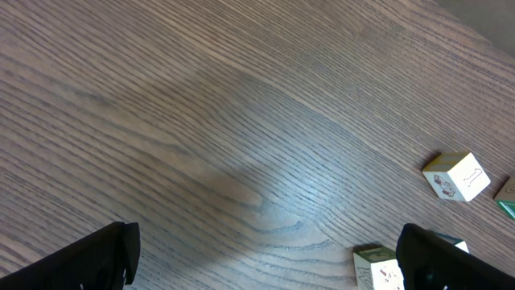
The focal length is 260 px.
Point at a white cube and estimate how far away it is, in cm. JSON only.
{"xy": [455, 173], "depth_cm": 21.2}
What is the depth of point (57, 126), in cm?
20.2
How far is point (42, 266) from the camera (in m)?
0.063
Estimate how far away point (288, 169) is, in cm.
22.4
